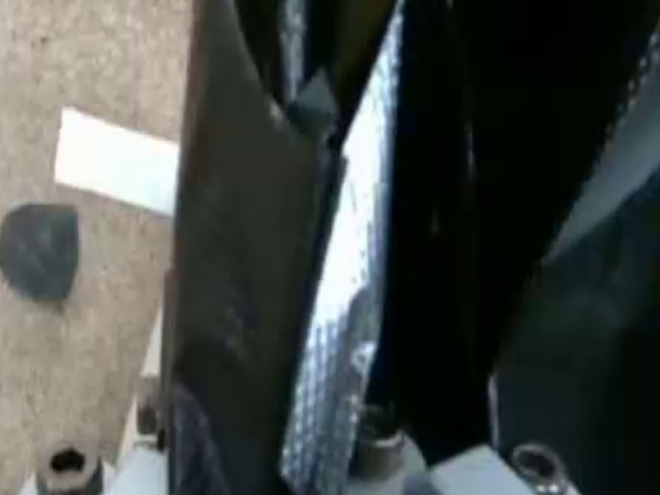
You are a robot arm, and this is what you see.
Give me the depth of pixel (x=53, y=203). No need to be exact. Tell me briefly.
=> Maybe 0.45m.
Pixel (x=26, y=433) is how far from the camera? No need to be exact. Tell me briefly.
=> Around 0.38m.
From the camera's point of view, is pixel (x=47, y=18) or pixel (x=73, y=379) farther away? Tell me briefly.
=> That would be pixel (x=47, y=18).
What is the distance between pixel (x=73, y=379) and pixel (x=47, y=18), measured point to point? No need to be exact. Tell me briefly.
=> Roughly 0.23m.
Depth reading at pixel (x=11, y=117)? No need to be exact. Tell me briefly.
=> Pixel (x=11, y=117) sits about 0.47m away.
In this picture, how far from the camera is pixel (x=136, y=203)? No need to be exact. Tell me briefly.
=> I'd say 0.48m.
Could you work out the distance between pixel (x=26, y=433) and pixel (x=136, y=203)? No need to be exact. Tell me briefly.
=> Somewhere around 0.15m.
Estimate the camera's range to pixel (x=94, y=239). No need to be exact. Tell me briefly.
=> It's 0.46m away.
